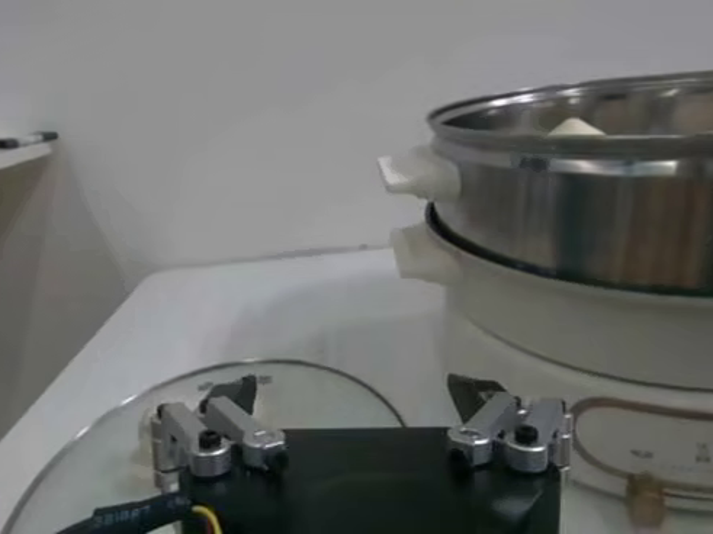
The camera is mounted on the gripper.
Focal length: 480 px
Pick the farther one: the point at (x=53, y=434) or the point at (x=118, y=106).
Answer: point at (x=118, y=106)
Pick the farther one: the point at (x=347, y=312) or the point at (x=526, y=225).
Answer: point at (x=347, y=312)
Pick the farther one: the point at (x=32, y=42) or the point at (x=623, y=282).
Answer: point at (x=32, y=42)
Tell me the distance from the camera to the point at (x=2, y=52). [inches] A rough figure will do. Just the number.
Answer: 23
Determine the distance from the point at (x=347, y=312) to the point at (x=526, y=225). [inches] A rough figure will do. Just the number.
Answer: 12
